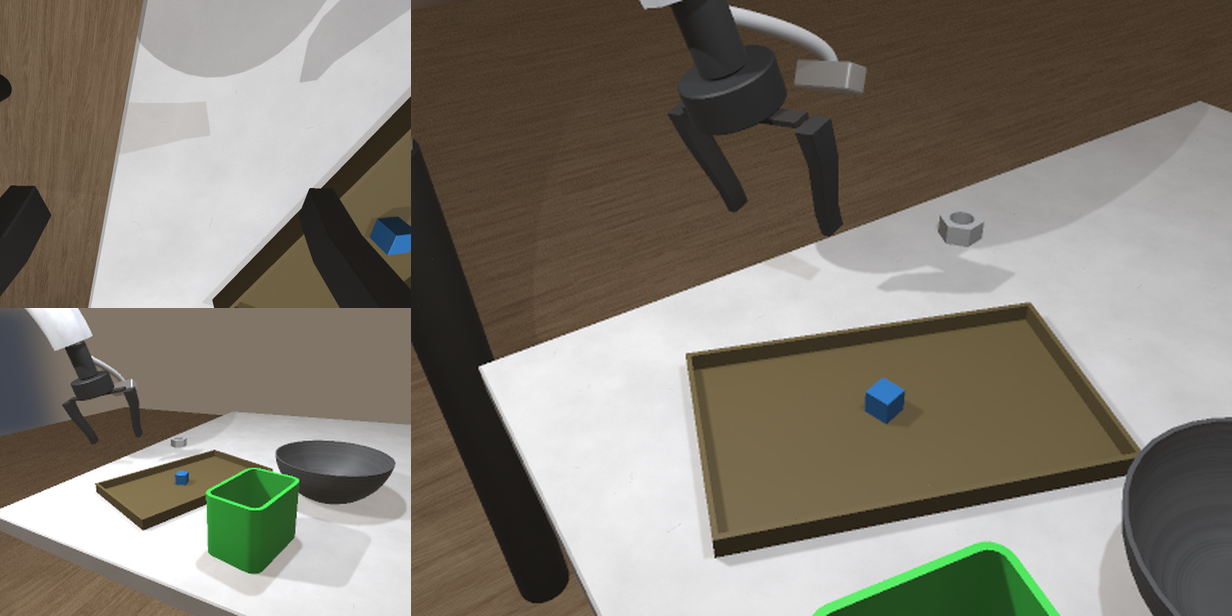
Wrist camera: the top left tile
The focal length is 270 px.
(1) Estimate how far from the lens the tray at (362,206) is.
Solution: 8.6 in
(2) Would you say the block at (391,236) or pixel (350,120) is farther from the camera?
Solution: the block at (391,236)
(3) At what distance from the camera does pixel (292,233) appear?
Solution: 8.1 in
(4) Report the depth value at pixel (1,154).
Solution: 38.9 in
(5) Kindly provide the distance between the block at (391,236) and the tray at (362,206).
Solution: 1.2 in
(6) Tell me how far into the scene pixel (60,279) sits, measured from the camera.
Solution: 51.3 in
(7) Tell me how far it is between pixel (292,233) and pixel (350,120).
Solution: 3.6 in
